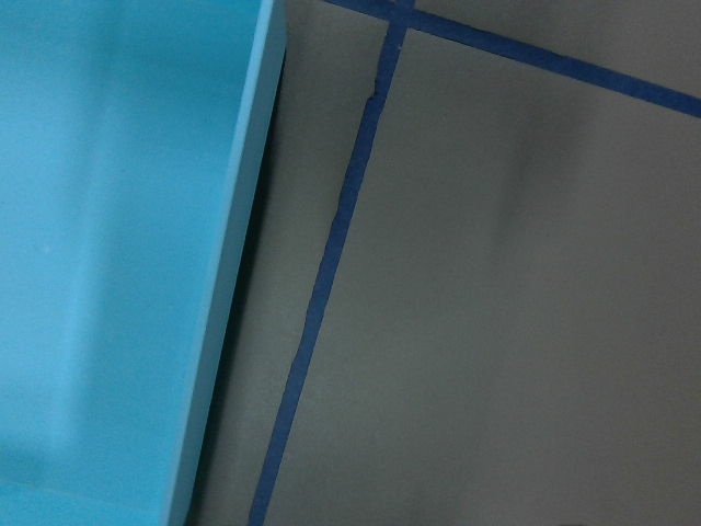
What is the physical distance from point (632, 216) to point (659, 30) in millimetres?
105

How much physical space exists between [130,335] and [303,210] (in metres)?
0.129

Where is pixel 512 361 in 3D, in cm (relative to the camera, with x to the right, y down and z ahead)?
(9.8, 6.1, 31.2)

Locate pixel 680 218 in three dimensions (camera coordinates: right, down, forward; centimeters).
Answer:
(19.5, -2.5, 29.9)

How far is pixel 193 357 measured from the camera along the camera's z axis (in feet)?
0.642

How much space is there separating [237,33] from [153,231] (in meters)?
0.121

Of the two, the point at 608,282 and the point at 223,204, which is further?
the point at 608,282

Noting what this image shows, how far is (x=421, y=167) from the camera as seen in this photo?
0.960ft

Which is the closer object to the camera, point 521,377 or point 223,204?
point 223,204

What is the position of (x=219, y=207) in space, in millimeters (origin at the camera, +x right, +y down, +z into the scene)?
(-77, -31, 294)

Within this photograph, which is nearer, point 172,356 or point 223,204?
point 223,204

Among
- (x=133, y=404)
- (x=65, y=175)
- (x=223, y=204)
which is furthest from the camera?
(x=133, y=404)

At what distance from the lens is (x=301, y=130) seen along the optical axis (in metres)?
0.288

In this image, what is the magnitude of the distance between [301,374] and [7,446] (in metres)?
0.190

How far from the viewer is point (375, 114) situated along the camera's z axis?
28.8cm

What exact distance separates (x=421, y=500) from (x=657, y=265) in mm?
206

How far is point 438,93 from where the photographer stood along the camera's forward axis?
28.6cm

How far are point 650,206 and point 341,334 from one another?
198mm

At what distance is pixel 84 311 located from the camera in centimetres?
30.2

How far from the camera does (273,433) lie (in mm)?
316

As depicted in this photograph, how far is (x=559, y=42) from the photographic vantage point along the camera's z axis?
28.3 centimetres

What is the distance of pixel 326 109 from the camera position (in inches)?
11.30

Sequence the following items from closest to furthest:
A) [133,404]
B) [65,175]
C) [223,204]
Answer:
[223,204] < [65,175] < [133,404]
